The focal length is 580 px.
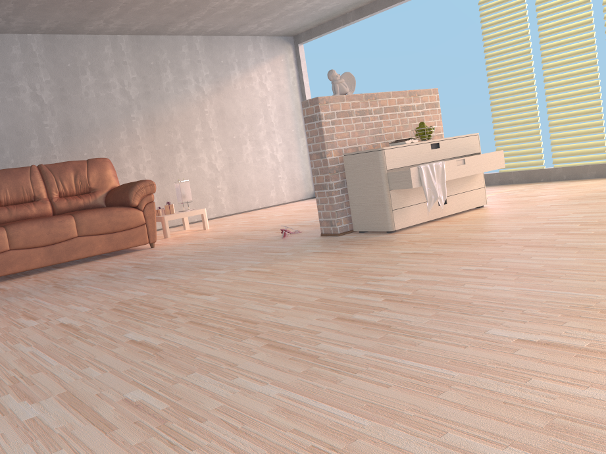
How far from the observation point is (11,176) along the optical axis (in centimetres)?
545

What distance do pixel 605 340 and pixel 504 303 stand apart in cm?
49

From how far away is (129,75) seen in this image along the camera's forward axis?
7.19 metres

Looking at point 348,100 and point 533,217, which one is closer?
point 533,217

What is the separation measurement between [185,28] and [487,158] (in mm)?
4498

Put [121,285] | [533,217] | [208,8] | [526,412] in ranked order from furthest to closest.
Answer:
[208,8]
[533,217]
[121,285]
[526,412]

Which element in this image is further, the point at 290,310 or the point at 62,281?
the point at 62,281

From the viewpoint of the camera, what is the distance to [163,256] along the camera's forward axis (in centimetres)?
479

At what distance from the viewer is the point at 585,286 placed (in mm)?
2159

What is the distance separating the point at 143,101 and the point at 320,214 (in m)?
3.79

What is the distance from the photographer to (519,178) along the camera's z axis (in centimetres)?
637

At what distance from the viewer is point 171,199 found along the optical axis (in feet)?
24.7

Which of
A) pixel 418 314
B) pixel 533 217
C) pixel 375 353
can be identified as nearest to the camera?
pixel 375 353

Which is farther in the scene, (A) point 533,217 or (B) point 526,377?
(A) point 533,217

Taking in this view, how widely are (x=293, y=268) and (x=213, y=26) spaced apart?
505cm

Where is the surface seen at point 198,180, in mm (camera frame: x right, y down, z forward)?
(-1403, -622, 7784)

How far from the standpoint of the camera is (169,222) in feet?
24.7

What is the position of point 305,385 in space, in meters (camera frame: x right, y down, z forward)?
(0.01, 0.44, 1.61)

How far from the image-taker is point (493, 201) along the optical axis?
17.0 ft

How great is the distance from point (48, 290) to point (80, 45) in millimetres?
3959

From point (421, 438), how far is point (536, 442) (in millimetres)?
224

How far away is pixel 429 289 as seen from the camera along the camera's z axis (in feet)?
8.03

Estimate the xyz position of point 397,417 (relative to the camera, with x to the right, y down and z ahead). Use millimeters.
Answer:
(217, 436, 1349)
